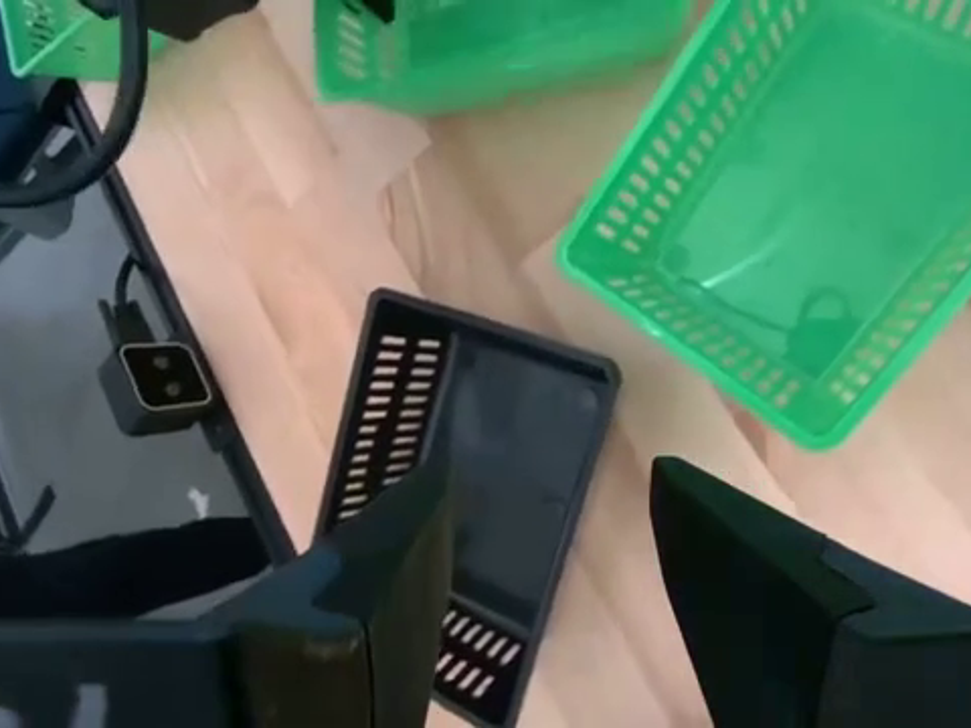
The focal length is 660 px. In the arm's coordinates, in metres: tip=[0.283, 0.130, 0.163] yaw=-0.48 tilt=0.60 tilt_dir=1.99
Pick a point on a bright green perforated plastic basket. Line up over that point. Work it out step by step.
Bright green perforated plastic basket: at (65, 43)
Where the gripper would land: (733, 414)
Gap right in the picture ≈ -0.358 m
Gap up in the picture ≈ 0.208 m
Picture right, in the arm's axes = (cos(yaw), sin(yaw)) = (cos(-0.48), sin(-0.48)) = (0.887, -0.462)
Picture up, in the arm's axes = (-sin(yaw), cos(yaw)) = (0.462, 0.887)
Move = gap right * picture right + gap up * picture up = -0.358 * (0.887, -0.462) + 0.208 * (0.462, 0.887) = (-0.221, 0.350) m
New position = tip + move = (0.283, 0.130) + (-0.221, 0.350) = (0.062, 0.480) m
Distance to move = sqrt((-0.221)^2 + 0.350^2) = 0.414 m
Lined up before the move (within 0.02 m)? 0.414 >= 0.02, so no
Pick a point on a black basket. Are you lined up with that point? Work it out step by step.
Black basket: at (478, 395)
Where the gripper would land: (733, 414)
Gap right in the picture ≈ -0.116 m
Gap up in the picture ≈ 0.006 m
Picture right, in the arm's axes = (cos(yaw), sin(yaw)) = (cos(-0.48), sin(-0.48)) = (0.887, -0.462)
Picture up, in the arm's axes = (-sin(yaw), cos(yaw)) = (0.462, 0.887)
Move = gap right * picture right + gap up * picture up = -0.116 * (0.887, -0.462) + 0.006 * (0.462, 0.887) = (-0.100, 0.059) m
New position = tip + move = (0.283, 0.130) + (-0.100, 0.059) = (0.183, 0.189) m
Distance to move = sqrt((-0.100)^2 + 0.059^2) = 0.116 m
Lined up (within 0.02 m)? 0.116 >= 0.02, so no
